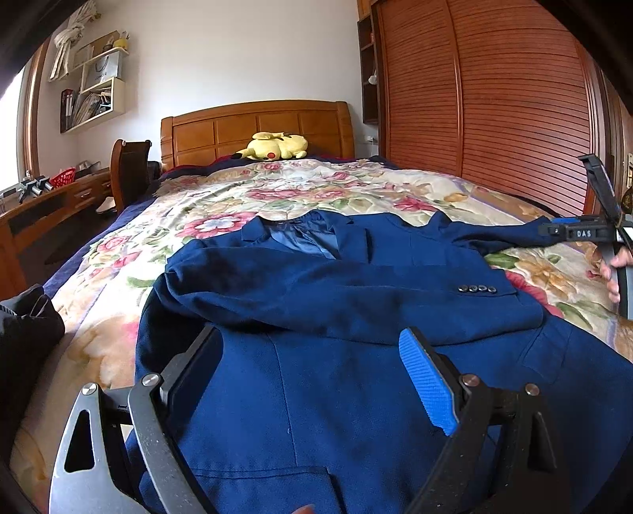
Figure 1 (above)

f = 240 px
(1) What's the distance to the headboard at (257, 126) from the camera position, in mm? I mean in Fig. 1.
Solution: 1481
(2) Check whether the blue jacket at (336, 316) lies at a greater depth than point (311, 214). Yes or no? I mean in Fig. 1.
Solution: no
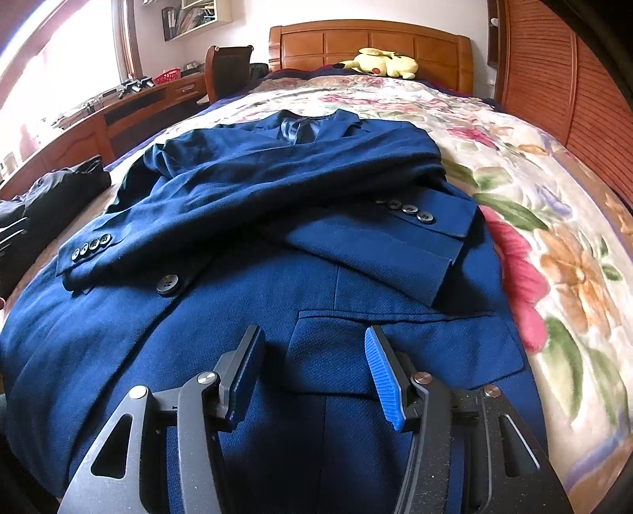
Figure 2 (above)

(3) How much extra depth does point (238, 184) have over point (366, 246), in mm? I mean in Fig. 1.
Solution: 691
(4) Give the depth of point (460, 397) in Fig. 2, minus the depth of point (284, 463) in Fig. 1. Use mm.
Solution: -48
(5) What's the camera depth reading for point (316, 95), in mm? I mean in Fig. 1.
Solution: 1543
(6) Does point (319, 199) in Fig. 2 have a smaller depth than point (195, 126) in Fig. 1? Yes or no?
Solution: yes
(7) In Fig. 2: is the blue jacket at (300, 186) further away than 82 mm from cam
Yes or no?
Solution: yes
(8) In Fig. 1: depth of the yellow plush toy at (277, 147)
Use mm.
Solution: 1386
